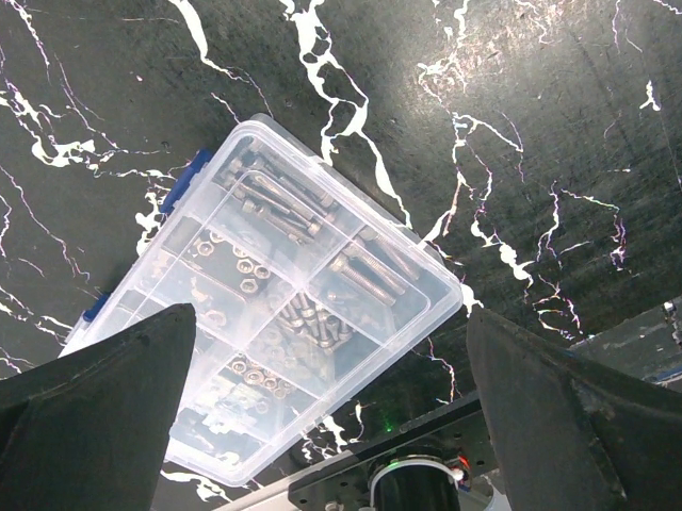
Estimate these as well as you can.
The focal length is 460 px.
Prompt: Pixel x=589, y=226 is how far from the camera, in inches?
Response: 10.1

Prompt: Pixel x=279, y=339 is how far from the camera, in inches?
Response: 9.6

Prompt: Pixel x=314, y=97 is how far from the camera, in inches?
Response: 8.5

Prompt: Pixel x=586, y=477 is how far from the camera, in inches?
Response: 3.1

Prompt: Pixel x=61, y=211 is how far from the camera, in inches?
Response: 9.5

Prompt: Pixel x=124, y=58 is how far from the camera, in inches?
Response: 8.0

